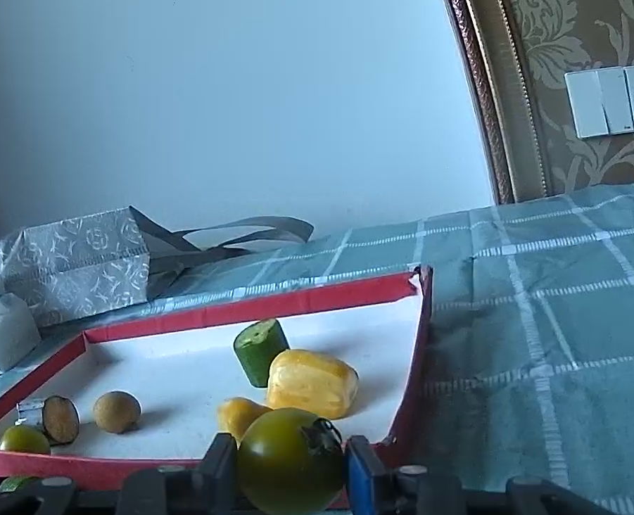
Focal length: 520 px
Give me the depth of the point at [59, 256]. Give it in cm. 60.0 centimeters
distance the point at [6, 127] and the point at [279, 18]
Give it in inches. 23.5 inches
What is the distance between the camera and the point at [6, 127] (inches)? 35.7 inches
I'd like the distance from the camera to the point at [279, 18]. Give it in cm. 74.1 centimeters
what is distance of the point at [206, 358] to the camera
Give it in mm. 395 millimeters
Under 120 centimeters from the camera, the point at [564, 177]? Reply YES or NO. YES
